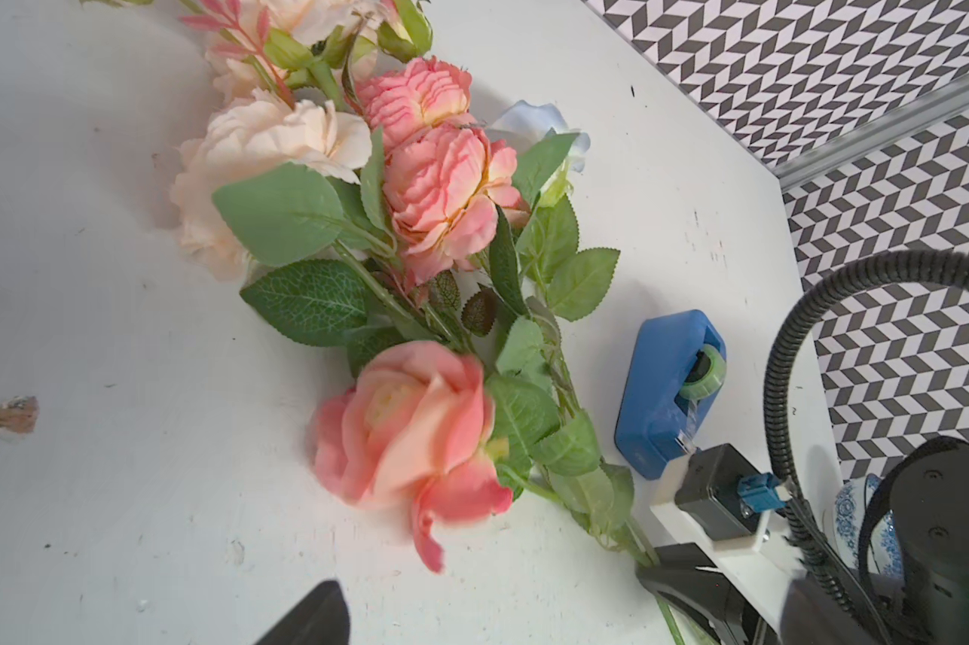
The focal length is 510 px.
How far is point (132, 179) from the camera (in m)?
0.191
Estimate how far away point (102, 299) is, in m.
0.175
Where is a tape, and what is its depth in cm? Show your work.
Pixel: (712, 373)
Opposite edges: (694, 401), (717, 351)
Span in the image = √((717 − 694)² + (401 − 351)²) = 55 px
Real span ≈ 3.8 cm
Distance = focal length × real span / span in the image = 510 × 3.8 / 55 = 35.2 cm
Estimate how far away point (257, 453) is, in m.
0.198
